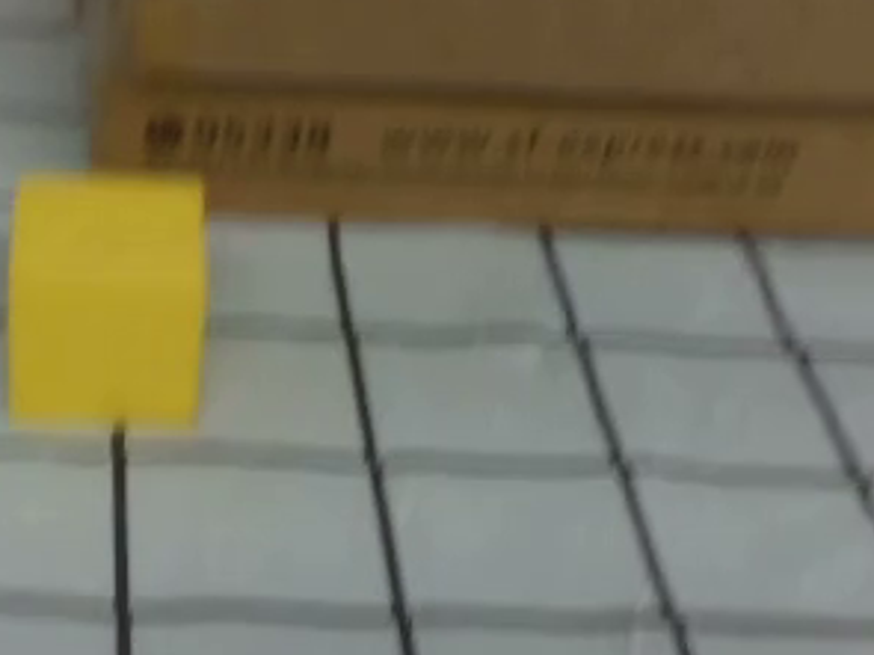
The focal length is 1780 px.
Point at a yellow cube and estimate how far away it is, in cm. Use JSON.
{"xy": [105, 247], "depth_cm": 34.6}
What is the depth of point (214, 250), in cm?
41.5
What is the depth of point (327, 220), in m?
0.43
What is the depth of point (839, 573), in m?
0.35
